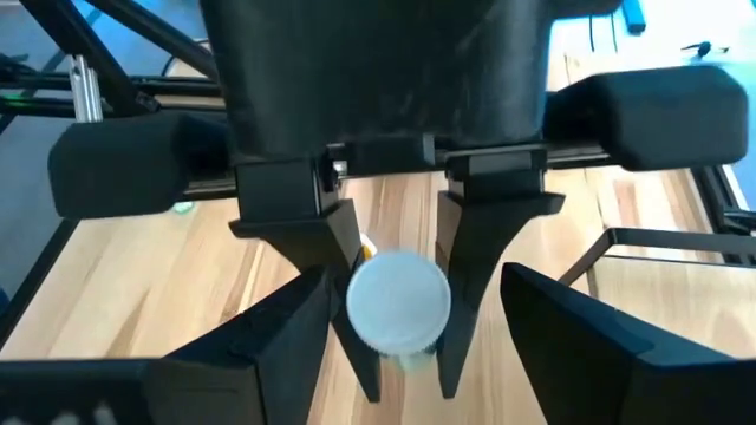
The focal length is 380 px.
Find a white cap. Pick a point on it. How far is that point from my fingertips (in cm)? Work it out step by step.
Where the fingertips would meet: at (422, 278), depth ≈ 10.9 cm
White cap: at (397, 293), depth ≈ 9.8 cm
Forward = object depth - fingertip depth = 9.8 - 10.9 = -1.1 cm
Right of the fingertips ≈ -0.7 cm
Down from the fingertips ≈ 0.2 cm
Total distance = sqrt(forward^2 + right^2 + down^2) = sqrt((-1.1)^2 + (-0.7)^2 + 0.2^2) = 1.3 cm
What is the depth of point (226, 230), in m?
0.435
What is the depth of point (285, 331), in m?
0.069
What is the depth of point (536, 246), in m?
0.408
